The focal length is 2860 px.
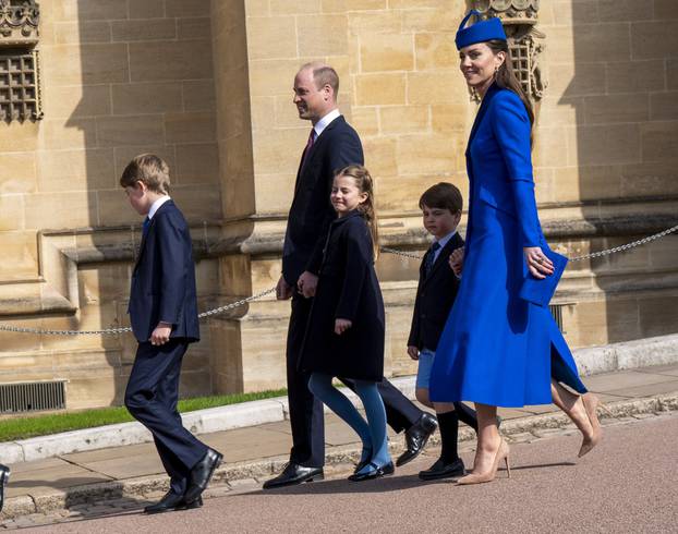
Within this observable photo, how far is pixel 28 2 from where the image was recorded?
25.1 meters

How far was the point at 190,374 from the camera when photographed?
82.9 feet

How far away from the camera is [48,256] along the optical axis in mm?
25172

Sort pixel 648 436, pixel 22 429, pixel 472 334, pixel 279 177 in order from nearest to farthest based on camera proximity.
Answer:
pixel 472 334 < pixel 648 436 < pixel 22 429 < pixel 279 177

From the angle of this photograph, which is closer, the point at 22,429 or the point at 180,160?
the point at 22,429

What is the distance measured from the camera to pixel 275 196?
2350 cm

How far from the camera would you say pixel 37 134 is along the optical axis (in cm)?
2533

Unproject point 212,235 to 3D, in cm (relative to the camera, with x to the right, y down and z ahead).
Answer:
(-114, -28, 2570)

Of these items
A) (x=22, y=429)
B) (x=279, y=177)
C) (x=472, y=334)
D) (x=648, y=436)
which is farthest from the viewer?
(x=279, y=177)

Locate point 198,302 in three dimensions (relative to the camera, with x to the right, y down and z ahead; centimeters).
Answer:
(-125, 32, 2541)

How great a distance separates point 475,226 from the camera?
41.2ft

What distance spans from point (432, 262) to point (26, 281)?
11.6m

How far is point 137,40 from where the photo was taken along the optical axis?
1013 inches

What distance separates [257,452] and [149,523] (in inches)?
126

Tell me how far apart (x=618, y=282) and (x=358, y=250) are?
12.6 metres

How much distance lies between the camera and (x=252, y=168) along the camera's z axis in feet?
77.6

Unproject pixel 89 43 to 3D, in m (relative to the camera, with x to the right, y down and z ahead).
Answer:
(-2.23, -2.01, 25.58)

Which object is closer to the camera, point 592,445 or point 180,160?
point 592,445

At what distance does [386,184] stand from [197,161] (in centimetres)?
240

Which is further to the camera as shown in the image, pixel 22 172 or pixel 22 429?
pixel 22 172

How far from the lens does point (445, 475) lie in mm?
13133

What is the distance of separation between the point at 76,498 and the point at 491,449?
96.4 inches

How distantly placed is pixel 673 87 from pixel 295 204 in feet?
42.9
